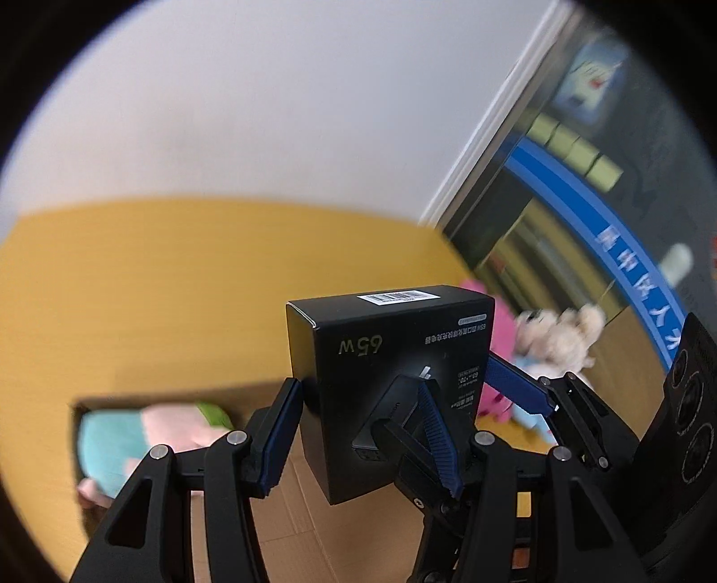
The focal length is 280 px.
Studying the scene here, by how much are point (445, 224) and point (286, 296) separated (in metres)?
0.66

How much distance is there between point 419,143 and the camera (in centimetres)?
63.4

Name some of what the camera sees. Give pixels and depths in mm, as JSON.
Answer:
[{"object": "cream plush toy", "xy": [564, 332], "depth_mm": 432}, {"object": "yellow desk", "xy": [134, 291], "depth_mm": 337}]

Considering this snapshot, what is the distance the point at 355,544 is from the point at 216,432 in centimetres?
22.0

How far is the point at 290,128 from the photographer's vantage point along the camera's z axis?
0.51m

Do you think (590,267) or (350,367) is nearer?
(350,367)

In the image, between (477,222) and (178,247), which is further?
(477,222)

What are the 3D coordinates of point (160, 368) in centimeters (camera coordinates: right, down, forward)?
(-27.0, 8.0, 29.5)

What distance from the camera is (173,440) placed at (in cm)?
18.3

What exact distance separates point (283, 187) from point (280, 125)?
0.17m

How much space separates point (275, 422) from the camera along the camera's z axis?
0.08m

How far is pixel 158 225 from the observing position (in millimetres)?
438

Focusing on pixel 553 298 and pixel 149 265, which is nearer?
pixel 149 265

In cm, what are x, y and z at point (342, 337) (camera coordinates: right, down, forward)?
(-0.6, 0.9, 9.1)

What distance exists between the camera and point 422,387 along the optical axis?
4.02 inches

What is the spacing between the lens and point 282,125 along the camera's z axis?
0.49 metres

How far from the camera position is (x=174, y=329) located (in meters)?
0.34

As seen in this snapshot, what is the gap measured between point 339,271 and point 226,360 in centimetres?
29.5
